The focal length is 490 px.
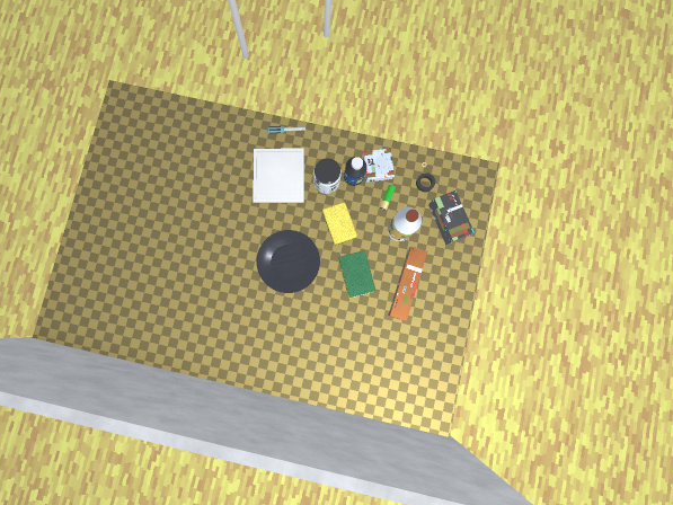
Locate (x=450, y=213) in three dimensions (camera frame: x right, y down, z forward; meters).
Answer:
(0.301, -0.103, 1.330)

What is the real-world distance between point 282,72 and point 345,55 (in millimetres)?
296

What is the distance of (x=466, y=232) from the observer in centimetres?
132.5

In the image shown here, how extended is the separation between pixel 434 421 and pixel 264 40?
178.2cm

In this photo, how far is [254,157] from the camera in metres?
1.394

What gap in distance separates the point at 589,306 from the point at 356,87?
136.7 centimetres

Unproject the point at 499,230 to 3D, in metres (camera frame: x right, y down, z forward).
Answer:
(0.698, -0.094, 2.158)

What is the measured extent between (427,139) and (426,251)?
3.274 ft

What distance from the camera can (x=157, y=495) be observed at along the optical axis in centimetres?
194.3

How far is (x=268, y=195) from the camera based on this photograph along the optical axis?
1388 mm

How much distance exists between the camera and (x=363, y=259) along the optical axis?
134.1 cm

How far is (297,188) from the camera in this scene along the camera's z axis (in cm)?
139.4

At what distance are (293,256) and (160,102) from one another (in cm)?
60.2

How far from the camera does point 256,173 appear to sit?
54.95 inches

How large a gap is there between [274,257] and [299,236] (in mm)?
91

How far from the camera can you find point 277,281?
1349 mm

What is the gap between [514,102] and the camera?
7.358 feet

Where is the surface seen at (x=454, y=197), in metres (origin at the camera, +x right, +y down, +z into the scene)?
(0.315, -0.146, 1.337)
